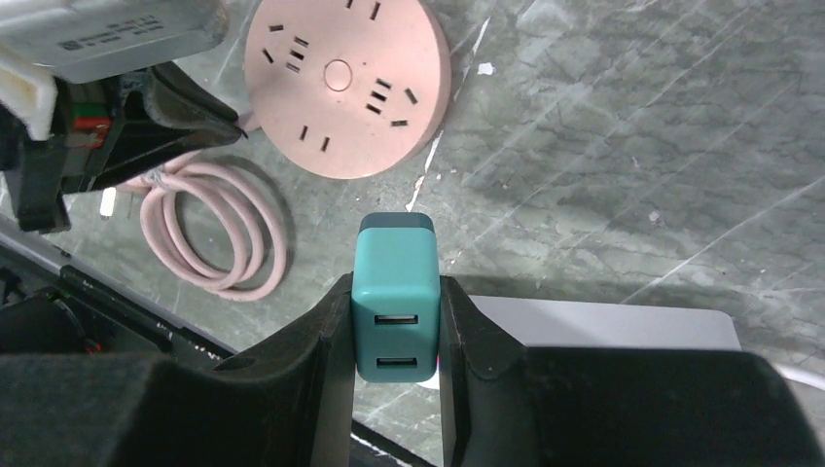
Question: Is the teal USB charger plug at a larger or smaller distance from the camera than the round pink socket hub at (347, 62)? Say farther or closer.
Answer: Closer.

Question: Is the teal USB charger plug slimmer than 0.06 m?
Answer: Yes.

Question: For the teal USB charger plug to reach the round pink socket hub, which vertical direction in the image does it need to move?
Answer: Up.

